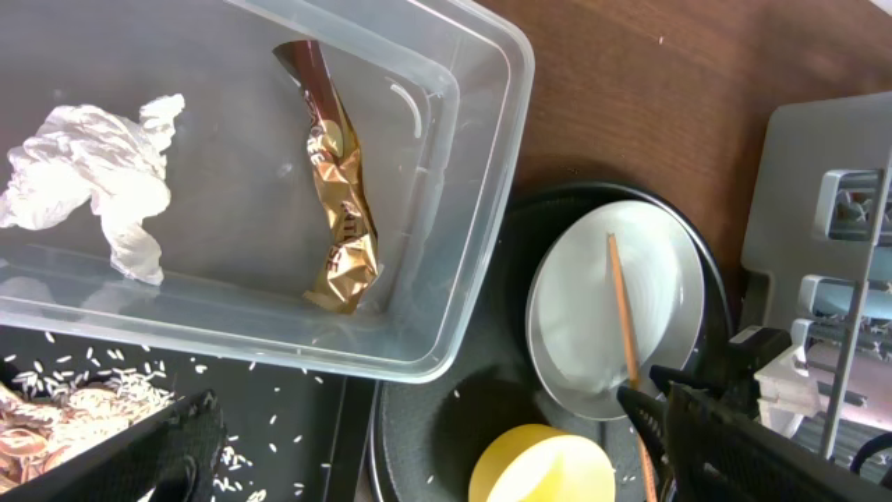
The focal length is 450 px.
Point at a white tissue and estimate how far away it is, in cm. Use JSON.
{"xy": [91, 158], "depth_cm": 21.1}
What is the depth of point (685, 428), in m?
0.088
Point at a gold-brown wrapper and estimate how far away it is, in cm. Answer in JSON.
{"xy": [349, 274], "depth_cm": 27.7}
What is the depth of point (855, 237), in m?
0.384
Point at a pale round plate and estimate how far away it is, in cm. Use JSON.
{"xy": [574, 333], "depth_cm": 38.3}
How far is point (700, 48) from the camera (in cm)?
41.7
